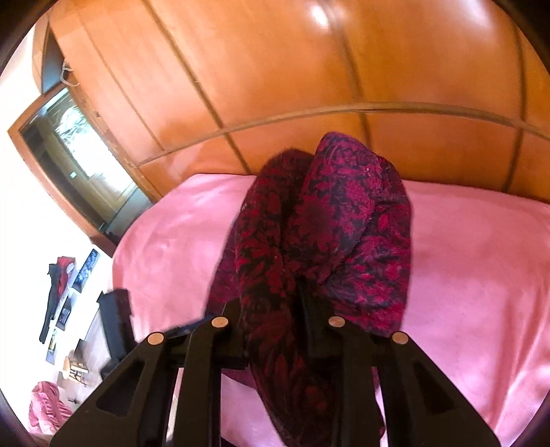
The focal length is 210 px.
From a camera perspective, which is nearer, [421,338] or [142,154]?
[421,338]

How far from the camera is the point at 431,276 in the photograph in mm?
256

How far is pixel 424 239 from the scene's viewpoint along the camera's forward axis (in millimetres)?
290

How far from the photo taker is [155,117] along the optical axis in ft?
1.93

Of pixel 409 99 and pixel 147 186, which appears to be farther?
pixel 147 186

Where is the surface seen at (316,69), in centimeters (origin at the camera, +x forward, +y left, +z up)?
(30.7, -7.6, 29.9)

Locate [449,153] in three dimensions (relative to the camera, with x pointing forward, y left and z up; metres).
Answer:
(0.307, -0.358, 0.159)

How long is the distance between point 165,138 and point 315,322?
0.82 meters

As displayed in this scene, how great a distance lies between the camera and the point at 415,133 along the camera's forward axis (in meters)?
0.32

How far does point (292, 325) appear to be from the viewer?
0.272 feet

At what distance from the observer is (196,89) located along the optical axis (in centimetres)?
44.3

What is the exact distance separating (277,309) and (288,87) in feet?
1.42

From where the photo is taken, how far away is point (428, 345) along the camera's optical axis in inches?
8.18

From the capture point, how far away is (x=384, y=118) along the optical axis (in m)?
0.33

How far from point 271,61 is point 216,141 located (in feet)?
1.09

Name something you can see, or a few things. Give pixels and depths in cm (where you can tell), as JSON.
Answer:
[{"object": "garment", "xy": [336, 226]}, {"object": "bedspread", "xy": [482, 274]}, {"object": "wardrobe", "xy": [275, 68], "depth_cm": 33.2}, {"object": "doorway", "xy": [69, 144]}]

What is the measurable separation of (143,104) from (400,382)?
2.878 feet
